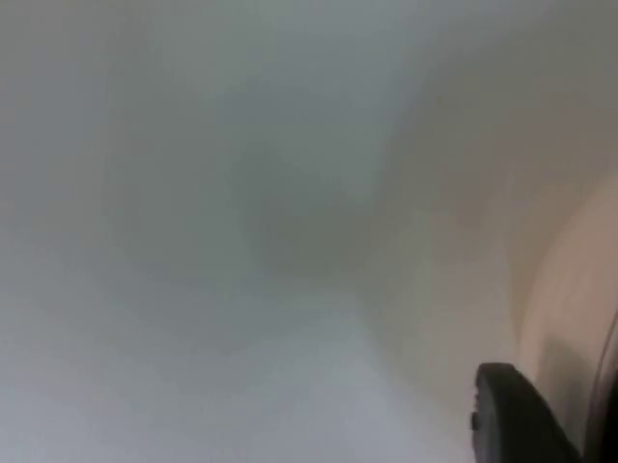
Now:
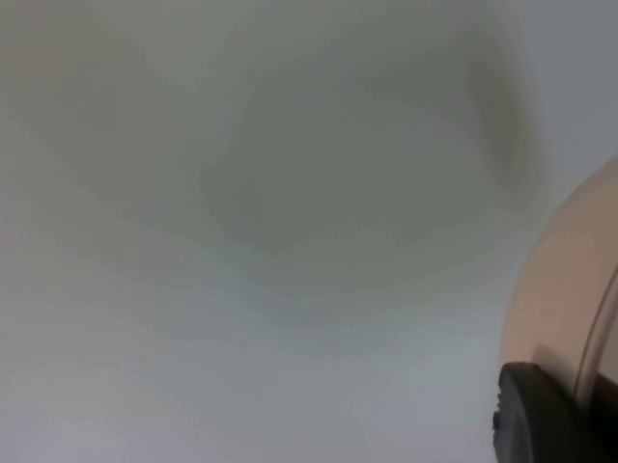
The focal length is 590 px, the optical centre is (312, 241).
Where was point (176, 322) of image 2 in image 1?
[231, 432]
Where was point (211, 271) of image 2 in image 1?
[306, 359]
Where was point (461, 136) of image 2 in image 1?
out of view
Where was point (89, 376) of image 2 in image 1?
out of view
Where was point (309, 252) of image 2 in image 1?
[460, 353]
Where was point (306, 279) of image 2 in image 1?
[446, 394]
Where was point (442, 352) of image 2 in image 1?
out of view
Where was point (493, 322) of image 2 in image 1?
out of view
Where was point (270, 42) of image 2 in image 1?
[482, 14]
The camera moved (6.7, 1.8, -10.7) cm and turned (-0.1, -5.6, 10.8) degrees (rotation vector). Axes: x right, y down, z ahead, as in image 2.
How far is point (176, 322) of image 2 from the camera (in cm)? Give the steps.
In image 1: (231, 432)
Lens distortion: small
Without the rotation = (231, 432) rotated by (0.1, 5.6, -10.8) degrees = (326, 436)
Shift in x = 326 − 176 = 150 px
Pixels from centre = 326 − 312 = 14 px
Depth = (focal length × move right − pixels from centre × move ahead) / shift = (590 × 6.7 − 14 × (-10.7)) / 150 = (3953 − (-149.8)) / 150 = 4102.8 / 150 = 27.4 cm
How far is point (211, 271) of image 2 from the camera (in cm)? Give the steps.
In image 1: (306, 359)
Lens distortion: small
Without the rotation = (306, 359) rotated by (0.1, 5.6, -10.8) degrees = (386, 352)
Shift in x = 386 − 211 = 175 px
Pixels from centre = 386 − 312 = 74 px
Depth = (focal length × move right − pixels from centre × move ahead) / shift = (590 × 6.7 − 74 × (-10.7)) / 175 = (3953 − (-791.8)) / 175 = 4744.8 / 175 = 27.1 cm
